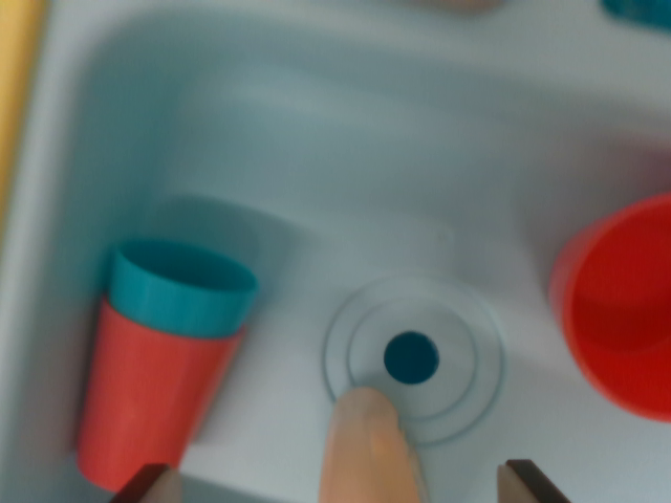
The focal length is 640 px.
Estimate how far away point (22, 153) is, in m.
0.14
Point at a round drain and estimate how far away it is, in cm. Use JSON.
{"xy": [413, 337], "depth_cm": 21.1}
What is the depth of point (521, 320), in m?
0.21
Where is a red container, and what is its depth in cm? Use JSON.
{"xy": [154, 379], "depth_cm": 17.7}
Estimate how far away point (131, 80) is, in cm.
16.7
